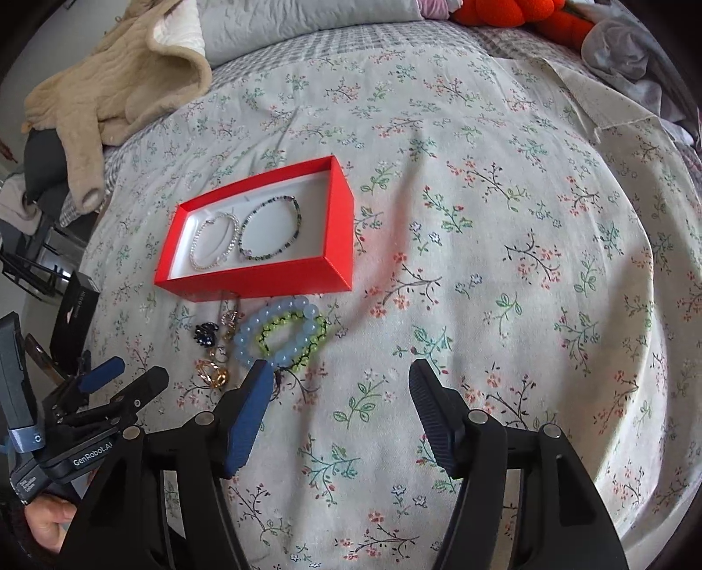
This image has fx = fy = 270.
Would you say the surface at [540, 330] sits under 3 inches away from the camera? Answer yes or no. No.
I need to know which is nearer the camera, the surface at [265, 115] or the surface at [235, 291]. That's the surface at [235, 291].
What's the camera depth reading for the surface at [250, 475]? No need to be exact. Approximately 7 inches.
